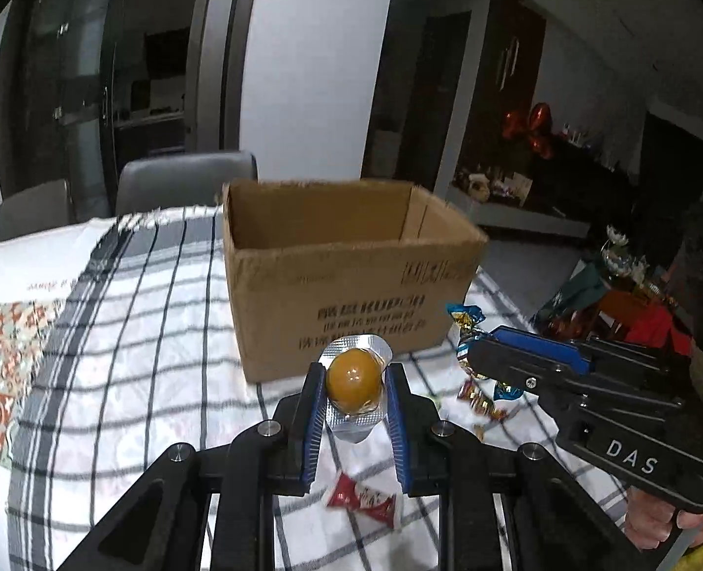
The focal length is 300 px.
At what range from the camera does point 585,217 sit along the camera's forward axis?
9.095ft

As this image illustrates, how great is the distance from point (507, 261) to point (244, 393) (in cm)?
241.6

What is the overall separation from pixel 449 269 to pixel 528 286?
2.097 meters

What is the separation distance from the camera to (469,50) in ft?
6.171

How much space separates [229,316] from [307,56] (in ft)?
4.039

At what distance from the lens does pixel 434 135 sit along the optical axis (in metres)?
2.666

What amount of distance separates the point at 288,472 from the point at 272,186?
296 millimetres

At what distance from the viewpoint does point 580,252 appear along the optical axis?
2781 millimetres

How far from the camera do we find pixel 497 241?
2.523m

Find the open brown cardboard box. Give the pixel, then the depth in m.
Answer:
(349, 297), 0.245 m

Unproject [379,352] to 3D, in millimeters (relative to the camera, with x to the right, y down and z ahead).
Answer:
(12, 29, 127)

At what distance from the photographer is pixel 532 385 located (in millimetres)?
105

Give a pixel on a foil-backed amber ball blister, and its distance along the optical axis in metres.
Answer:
(351, 382), 0.112 metres

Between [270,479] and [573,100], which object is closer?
[270,479]

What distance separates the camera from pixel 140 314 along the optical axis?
327mm

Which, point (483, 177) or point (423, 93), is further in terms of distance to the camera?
point (423, 93)

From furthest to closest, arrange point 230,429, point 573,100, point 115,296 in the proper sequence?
point 573,100 > point 115,296 > point 230,429

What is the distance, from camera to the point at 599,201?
268.5 centimetres

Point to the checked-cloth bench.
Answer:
(136,355)

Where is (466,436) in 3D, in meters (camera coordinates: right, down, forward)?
(0.032, 0.042, 0.072)
